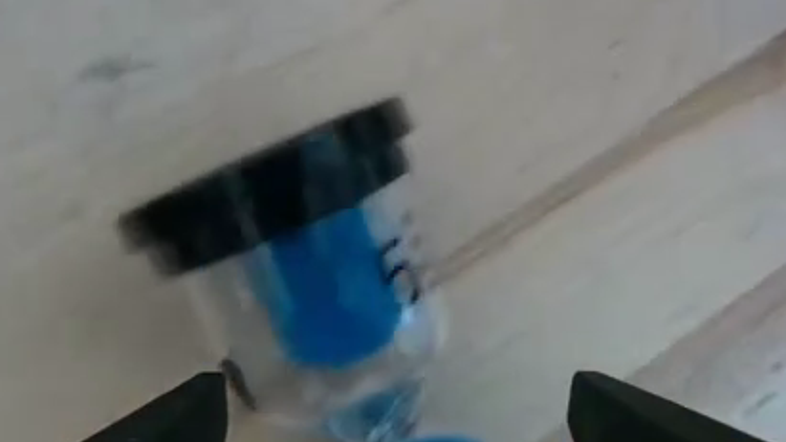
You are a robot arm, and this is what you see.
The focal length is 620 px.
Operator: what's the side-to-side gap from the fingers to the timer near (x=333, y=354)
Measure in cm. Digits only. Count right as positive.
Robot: -1.1
